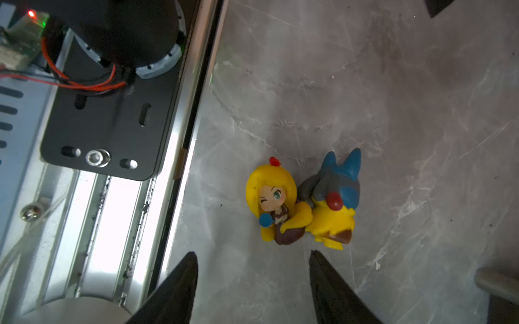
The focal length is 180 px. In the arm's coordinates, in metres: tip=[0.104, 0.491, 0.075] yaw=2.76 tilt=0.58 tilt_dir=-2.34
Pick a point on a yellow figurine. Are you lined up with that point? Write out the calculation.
Yellow figurine: at (271, 202)
Spot straight below the gripper: (234, 226)
Offset right in the image ≈ 0.021 m
Offset up in the image ≈ 0.022 m
Image right, in the arm's axes = (cos(yaw), sin(yaw)) = (cos(2.76), sin(2.76)) = (-0.928, 0.372)
Image up, in the arm's axes = (-sin(yaw), cos(yaw)) = (-0.372, -0.928)
Move = offset right × image right + offset up × image up = 0.021 × (-0.928, 0.372) + 0.022 × (-0.372, -0.928) = (-0.028, -0.013) m
Goal = tip + move = (0.104, 0.491) + (-0.028, -0.013) = (0.076, 0.478) m
Distance to move = √((-0.028)² + (-0.013)²) = 0.031 m
Lined up (within 0.02 m)? 0.031 ≥ 0.02, so no
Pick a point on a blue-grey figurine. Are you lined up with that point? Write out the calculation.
Blue-grey figurine: at (334, 202)
Spot straight below the gripper: (234, 226)
Offset right in the image ≈ 0.057 m
Offset up in the image ≈ 0.024 m
Image right, in the arm's axes = (cos(yaw), sin(yaw)) = (cos(2.76), sin(2.76)) = (-0.928, 0.372)
Image up, in the arm's axes = (-sin(yaw), cos(yaw)) = (-0.372, -0.928)
Move = offset right × image right + offset up × image up = 0.057 × (-0.928, 0.372) + 0.024 × (-0.372, -0.928) = (-0.062, -0.001) m
Goal = tip + move = (0.104, 0.491) + (-0.062, -0.001) = (0.042, 0.490) m
Distance to move = √((-0.062)² + (-0.001)²) = 0.062 m
Lined up (within 0.02 m)? 0.062 ≥ 0.02, so no
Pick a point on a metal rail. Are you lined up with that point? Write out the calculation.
Metal rail: at (123, 196)
Spot straight below the gripper: (234, 226)
Offset right in the image ≈ -0.082 m
Offset up in the image ≈ 0.025 m
Image right, in the arm's axes = (cos(yaw), sin(yaw)) = (cos(2.76), sin(2.76)) = (-0.928, 0.372)
Image up, in the arm's axes = (-sin(yaw), cos(yaw)) = (-0.372, -0.928)
Move = offset right × image right + offset up × image up = -0.082 × (-0.928, 0.372) + 0.025 × (-0.372, -0.928) = (0.067, -0.054) m
Goal = tip + move = (0.104, 0.491) + (0.067, -0.054) = (0.171, 0.437) m
Distance to move = √(0.067² + (-0.054)²) = 0.086 m
Lined up (within 0.02 m)? 0.086 ≥ 0.02, so no
